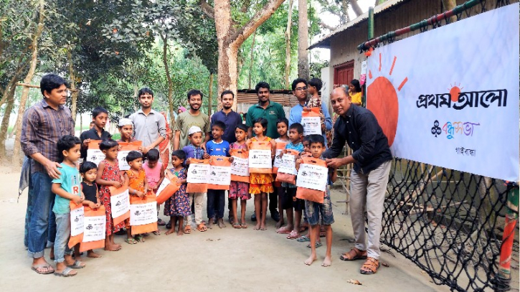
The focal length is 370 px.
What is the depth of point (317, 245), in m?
4.281
